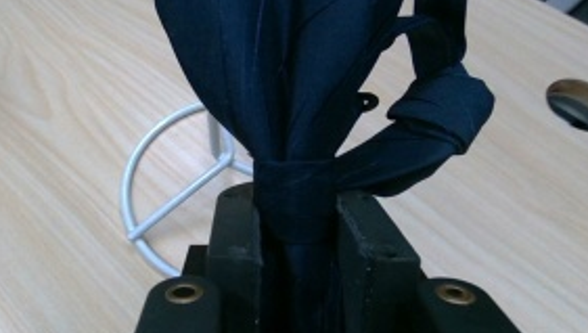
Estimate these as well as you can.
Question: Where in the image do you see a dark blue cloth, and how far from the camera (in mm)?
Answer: (302, 59), 90 millimetres

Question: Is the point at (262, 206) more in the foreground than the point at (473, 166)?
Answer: Yes

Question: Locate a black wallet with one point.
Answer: I'd need a view that shows the black wallet, and this one doesn't.

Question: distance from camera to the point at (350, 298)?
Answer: The point at (350, 298) is at a depth of 85 millimetres.

